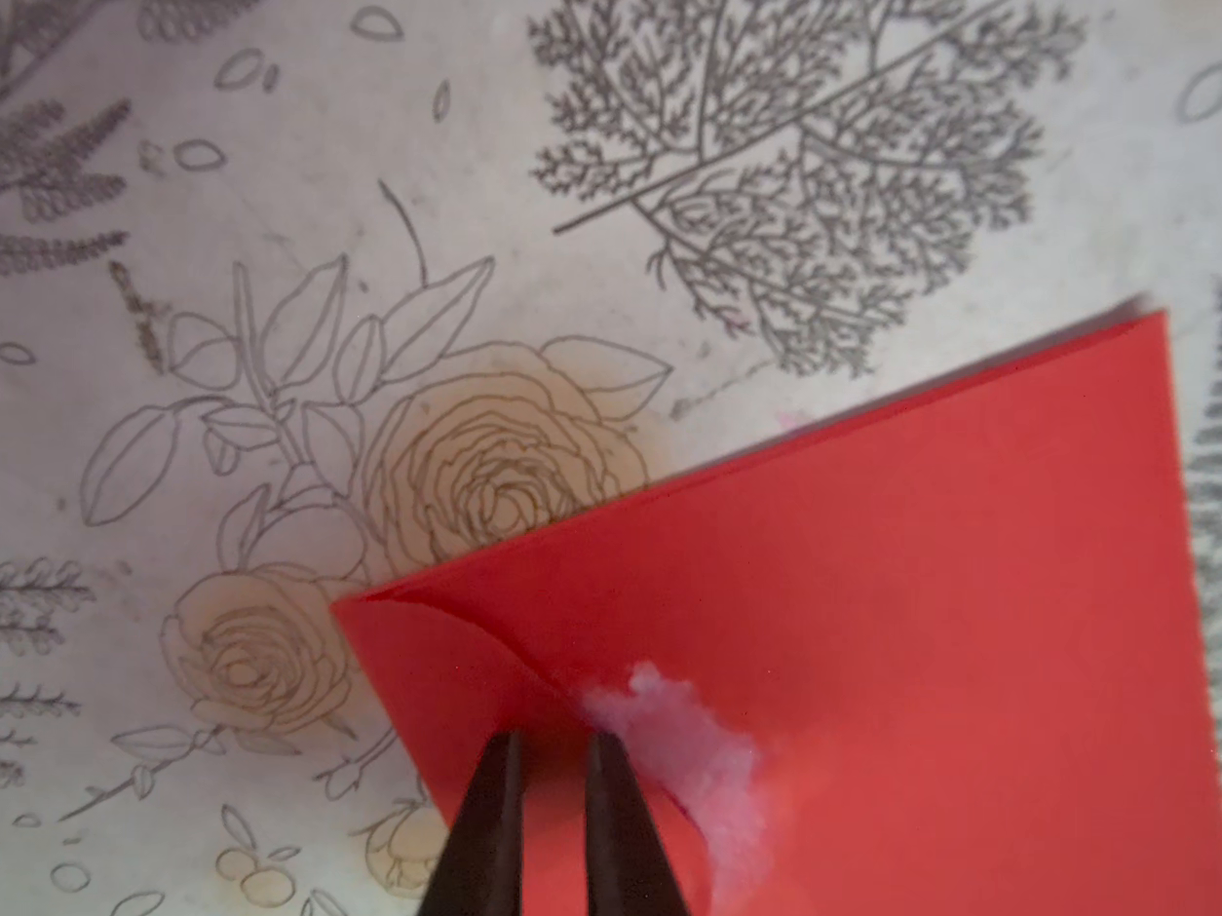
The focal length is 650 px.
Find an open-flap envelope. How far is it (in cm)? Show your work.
Location: (881, 624)
Edges: (399, 732), (1197, 630)
Size in pixels = √((1197 - 399)² + (732 - 630)²) = 804 px
Physical size ≈ 11.1 cm
Depth = focal length × physical size / size in pixels = 650 × 11.1 / 804 = 9.0 cm
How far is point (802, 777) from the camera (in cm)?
9.5
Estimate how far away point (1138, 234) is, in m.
0.074
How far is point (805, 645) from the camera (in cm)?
8.9
